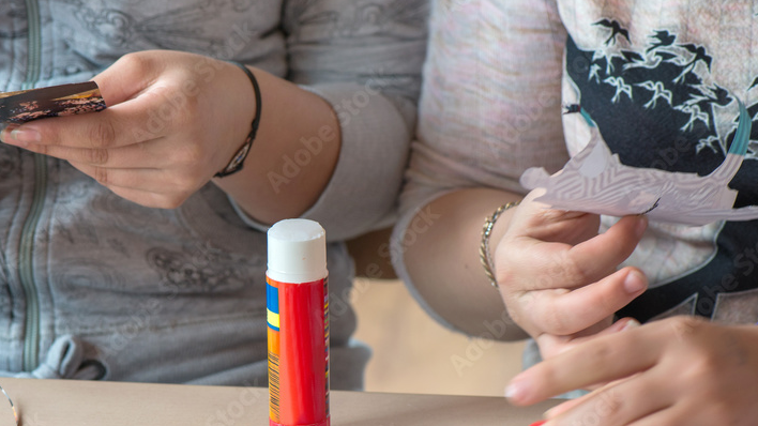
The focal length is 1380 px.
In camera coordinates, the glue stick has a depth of 0.59 meters.
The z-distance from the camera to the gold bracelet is 0.70 meters.
